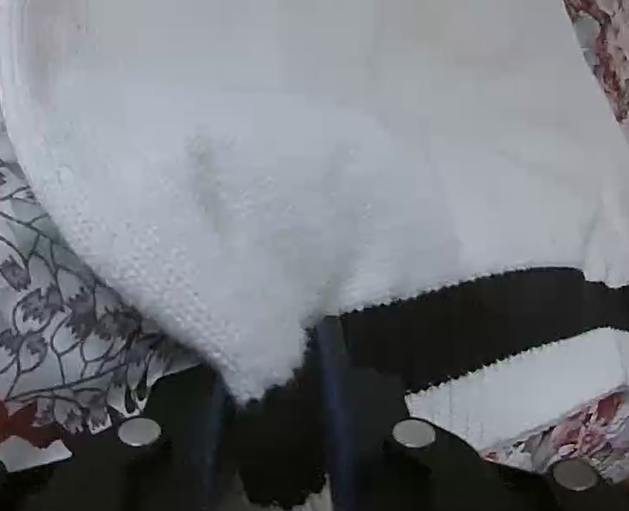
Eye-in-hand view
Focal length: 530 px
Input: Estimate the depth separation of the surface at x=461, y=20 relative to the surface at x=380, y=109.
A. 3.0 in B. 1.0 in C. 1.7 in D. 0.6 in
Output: C. 1.7 in
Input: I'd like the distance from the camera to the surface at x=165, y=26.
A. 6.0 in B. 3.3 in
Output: A. 6.0 in
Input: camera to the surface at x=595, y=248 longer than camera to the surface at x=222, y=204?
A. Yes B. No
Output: A. Yes
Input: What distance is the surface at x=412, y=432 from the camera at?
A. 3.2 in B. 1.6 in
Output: A. 3.2 in
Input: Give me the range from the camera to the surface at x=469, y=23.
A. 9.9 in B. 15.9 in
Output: A. 9.9 in
